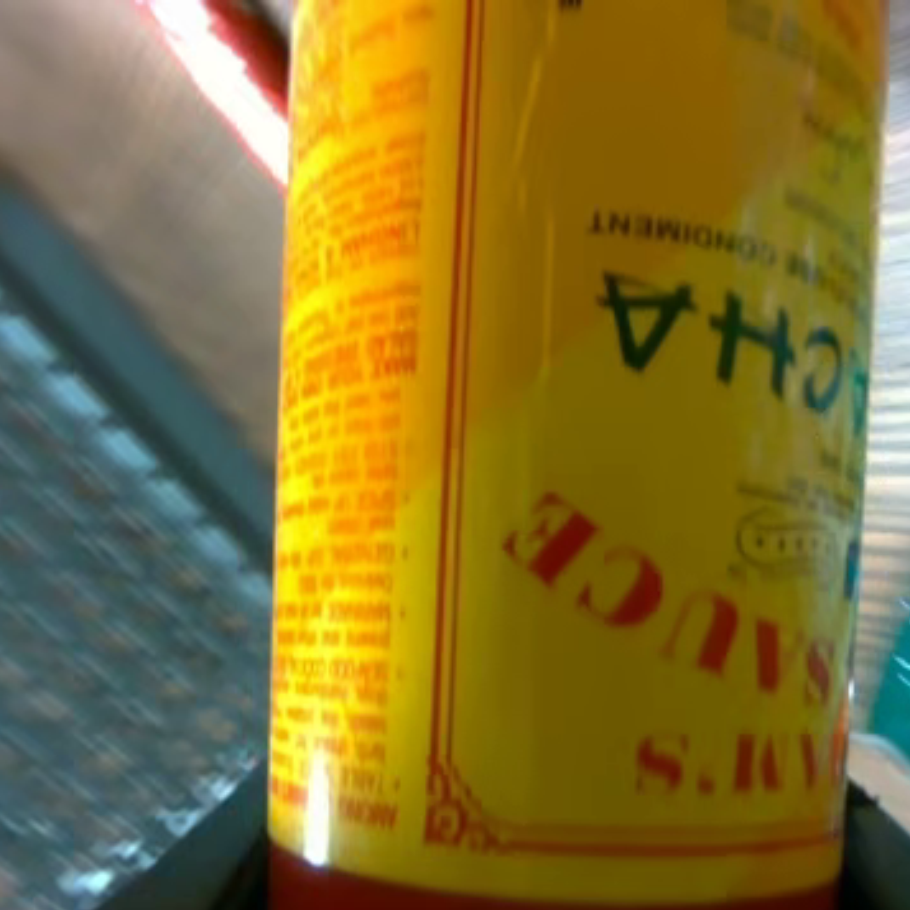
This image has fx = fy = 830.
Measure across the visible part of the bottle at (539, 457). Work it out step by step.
Physical size ≈ 4.9 cm
Opposite edges: (281, 451), (862, 465)
Apparent size = √((862 - 281)² + (465 - 451)²) = 581 px
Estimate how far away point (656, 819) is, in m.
0.058
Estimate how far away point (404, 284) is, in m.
0.062
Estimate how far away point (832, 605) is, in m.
0.066
